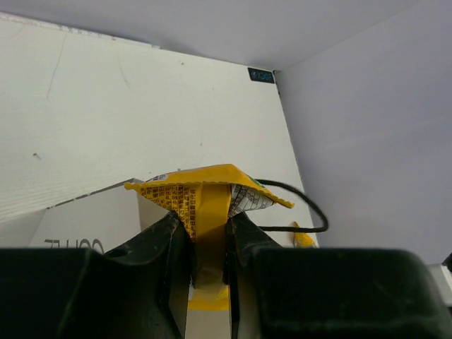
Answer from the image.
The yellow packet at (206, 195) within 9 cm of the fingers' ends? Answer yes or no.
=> yes
